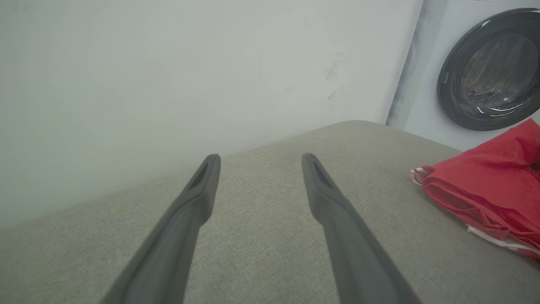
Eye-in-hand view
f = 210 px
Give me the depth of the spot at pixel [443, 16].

767 mm

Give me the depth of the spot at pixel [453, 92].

851 mm

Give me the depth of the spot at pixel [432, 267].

198 mm

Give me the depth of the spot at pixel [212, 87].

500 mm

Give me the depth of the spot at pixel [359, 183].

315 mm

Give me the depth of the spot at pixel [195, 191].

79 mm

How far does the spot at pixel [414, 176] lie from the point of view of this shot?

323 mm

